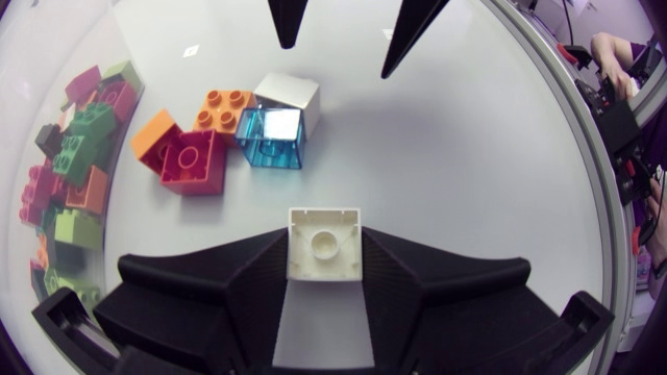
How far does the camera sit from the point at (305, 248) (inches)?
About 4.0 in
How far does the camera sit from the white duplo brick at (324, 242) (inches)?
About 4.0 in
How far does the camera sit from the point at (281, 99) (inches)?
About 4.6 in
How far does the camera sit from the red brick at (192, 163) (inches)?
About 4.8 in
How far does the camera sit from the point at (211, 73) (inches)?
About 6.7 in
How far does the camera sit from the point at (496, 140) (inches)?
About 5.8 in
